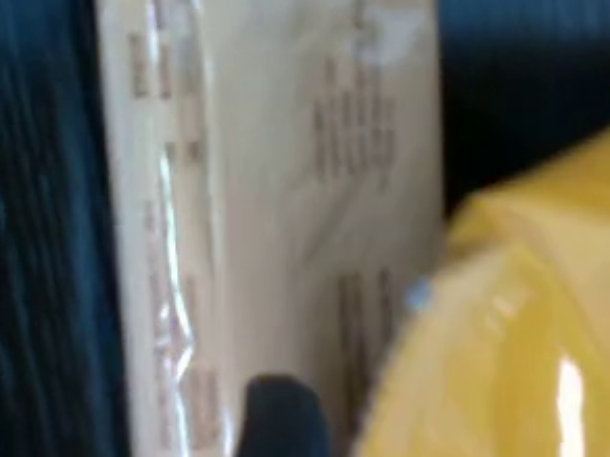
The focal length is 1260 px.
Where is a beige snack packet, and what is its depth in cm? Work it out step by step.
Pixel: (264, 130)
Edges: (114, 206), (442, 172)
Apparent span = sqrt((442 - 114)^2 + (206 - 172)^2) = 330 px
Actual span ≈ 5.5 cm
Distance from the camera = focal length * actual span / apparent span = 1260 * 5.5 / 330 = 21.0 cm
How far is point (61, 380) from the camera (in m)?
0.199
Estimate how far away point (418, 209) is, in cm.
20.7
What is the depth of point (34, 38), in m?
0.188
